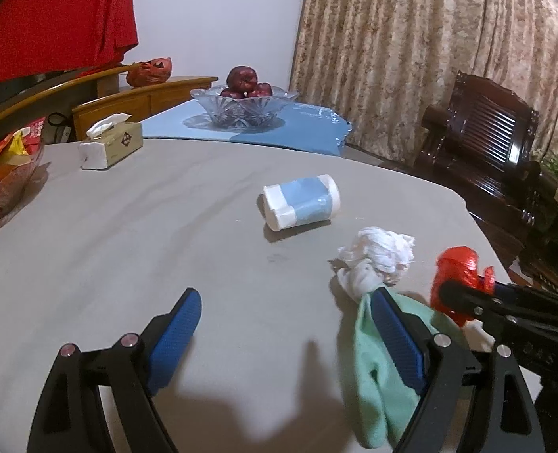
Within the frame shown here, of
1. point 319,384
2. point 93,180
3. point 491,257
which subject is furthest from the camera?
point 93,180

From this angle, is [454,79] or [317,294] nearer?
[317,294]

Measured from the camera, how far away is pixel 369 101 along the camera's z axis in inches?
72.87

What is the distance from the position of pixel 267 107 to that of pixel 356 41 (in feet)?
6.25

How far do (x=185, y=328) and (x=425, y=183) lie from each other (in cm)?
47.7

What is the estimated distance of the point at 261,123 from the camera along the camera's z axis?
0.55m

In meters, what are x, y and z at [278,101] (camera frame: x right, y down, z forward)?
(-0.003, -0.282, 0.499)

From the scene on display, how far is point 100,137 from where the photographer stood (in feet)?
1.08

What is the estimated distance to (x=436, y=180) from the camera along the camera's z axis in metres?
1.05

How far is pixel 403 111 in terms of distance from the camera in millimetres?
1704

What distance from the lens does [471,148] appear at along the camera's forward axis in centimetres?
122.6

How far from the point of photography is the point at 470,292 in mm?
119

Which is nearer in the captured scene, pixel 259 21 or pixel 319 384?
pixel 319 384

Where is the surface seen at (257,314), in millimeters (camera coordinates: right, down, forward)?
(-17, 67, 179)

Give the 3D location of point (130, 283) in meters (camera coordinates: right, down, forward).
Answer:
(-0.132, 0.050, 0.183)

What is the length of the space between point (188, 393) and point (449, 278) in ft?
0.64

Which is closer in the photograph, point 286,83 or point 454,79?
point 454,79

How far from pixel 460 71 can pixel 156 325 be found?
2.10 meters

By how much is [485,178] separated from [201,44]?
6.724 ft

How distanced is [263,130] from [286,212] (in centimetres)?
37.8

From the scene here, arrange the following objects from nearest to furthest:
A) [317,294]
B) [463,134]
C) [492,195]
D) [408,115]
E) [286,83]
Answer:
[317,294] → [492,195] → [463,134] → [408,115] → [286,83]

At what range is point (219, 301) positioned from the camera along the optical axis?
7.24 inches

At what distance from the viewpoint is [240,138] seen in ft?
1.58
